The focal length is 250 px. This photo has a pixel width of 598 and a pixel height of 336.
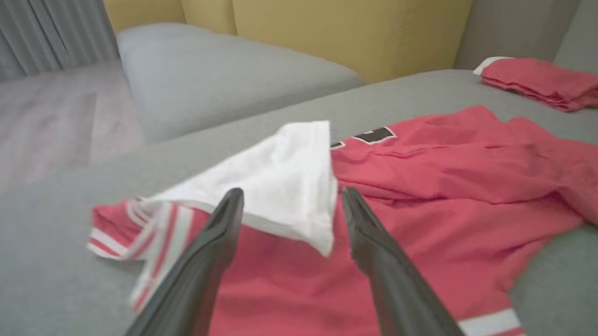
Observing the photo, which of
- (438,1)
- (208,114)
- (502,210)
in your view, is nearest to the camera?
(502,210)

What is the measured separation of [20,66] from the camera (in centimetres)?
235.7

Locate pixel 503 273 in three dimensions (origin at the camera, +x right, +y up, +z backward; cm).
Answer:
(11.6, -6.0, -13.7)

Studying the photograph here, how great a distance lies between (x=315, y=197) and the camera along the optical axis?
0.513ft

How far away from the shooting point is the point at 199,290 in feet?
0.203

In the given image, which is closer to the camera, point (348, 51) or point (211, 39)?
point (348, 51)

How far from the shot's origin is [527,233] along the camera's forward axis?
161mm

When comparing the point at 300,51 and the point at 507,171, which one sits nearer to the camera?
the point at 507,171

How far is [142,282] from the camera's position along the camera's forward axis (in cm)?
14.2

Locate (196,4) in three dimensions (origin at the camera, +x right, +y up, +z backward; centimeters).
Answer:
(-77.9, 124.7, -187.1)

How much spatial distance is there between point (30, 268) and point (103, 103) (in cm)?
185.4

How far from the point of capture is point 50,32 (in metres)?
2.400

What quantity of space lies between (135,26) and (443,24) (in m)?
2.515

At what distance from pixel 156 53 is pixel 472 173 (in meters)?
1.054

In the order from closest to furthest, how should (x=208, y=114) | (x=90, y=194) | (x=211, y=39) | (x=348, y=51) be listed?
(x=90, y=194), (x=208, y=114), (x=348, y=51), (x=211, y=39)

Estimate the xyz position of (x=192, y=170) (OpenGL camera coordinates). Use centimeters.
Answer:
(-10.9, -0.2, -24.9)

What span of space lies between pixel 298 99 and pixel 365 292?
496 mm

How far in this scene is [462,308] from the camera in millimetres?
122

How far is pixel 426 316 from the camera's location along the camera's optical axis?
0.181 ft

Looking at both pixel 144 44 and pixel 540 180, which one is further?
pixel 144 44

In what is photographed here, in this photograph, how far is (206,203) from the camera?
0.464 feet

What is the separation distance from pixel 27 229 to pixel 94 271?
102 mm

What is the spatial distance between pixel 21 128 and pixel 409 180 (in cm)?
202.8
